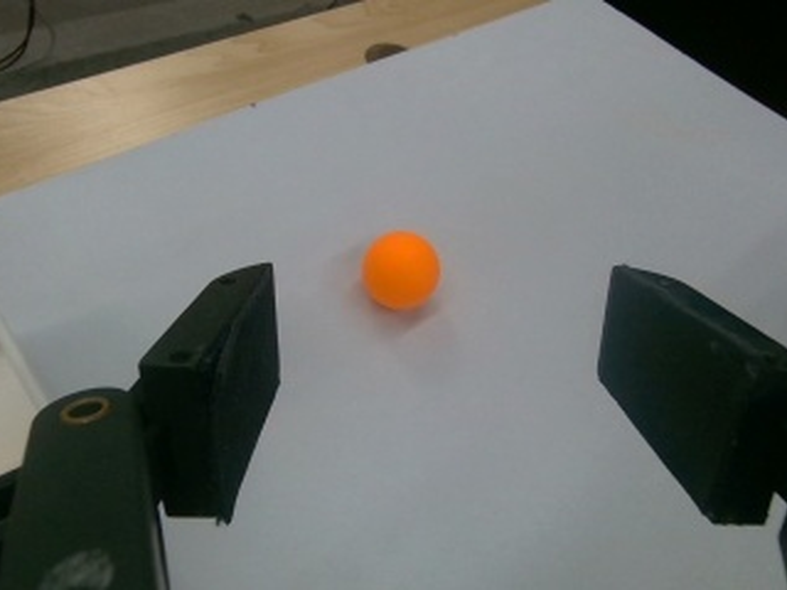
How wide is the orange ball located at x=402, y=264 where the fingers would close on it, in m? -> 0.038 m
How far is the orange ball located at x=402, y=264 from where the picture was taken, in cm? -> 26.5 cm
